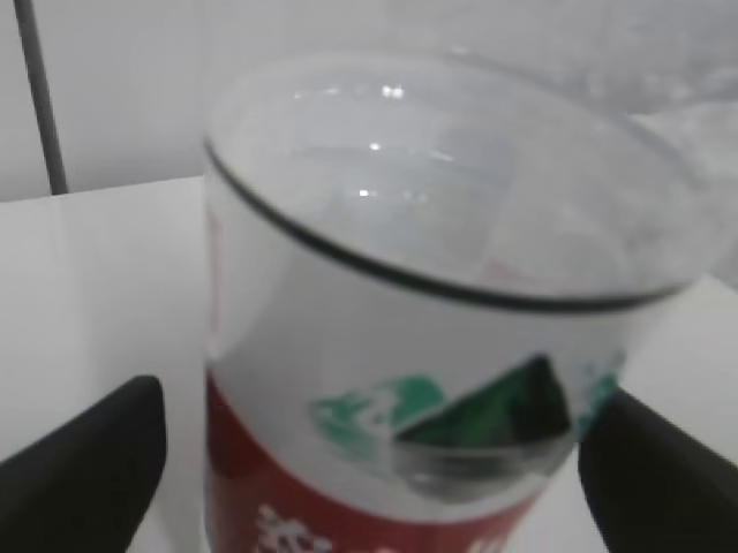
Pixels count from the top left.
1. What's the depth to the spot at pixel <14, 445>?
15.9 cm
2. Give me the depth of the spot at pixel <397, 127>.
36.2 cm
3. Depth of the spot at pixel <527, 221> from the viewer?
30.9 cm
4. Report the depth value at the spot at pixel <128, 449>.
10.2 cm
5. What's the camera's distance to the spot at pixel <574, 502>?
17.2 cm
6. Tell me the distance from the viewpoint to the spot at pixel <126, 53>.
24.7 cm
